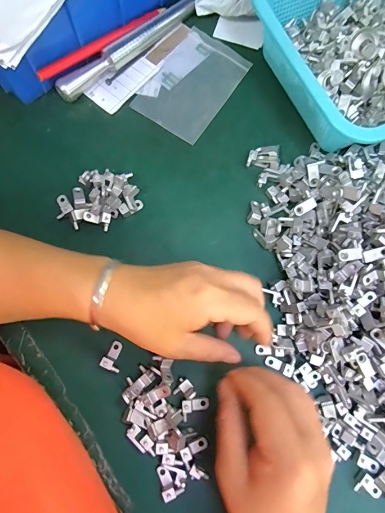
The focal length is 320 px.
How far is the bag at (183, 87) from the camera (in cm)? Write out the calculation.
Edges: (223, 43), (161, 127)
Actual span ≈ 11.0 cm
Span in the image = √((223 − 161)² + (127 − 43)²) = 104 px
Depth = focal length × actual span ÷ span in the image = 320 × 11.0 ÷ 104 = 33.8 cm
